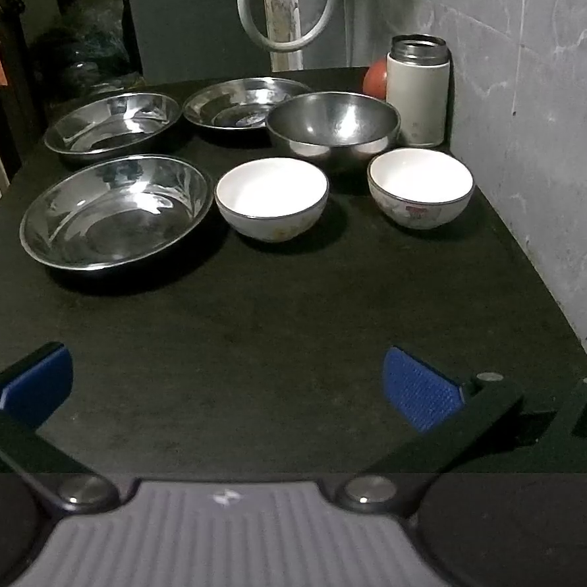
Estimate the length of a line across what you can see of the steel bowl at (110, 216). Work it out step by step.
Physical size: about 16.5 cm
Opposite edges: (22, 244), (210, 181)
Apparent size = sqrt((210 - 22)^2 + (244 - 181)^2) = 198 px
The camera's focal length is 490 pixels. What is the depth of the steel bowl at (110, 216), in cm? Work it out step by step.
Distance = focal length * physical size / apparent size = 490 * 16.5 / 198 = 40.8 cm
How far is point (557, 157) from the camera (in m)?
0.277
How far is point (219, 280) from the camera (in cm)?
35.5
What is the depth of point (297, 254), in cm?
36.9
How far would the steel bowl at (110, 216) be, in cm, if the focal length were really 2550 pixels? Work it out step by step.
Distance = focal length * physical size / apparent size = 2550 * 16.5 / 198 = 212.5 cm
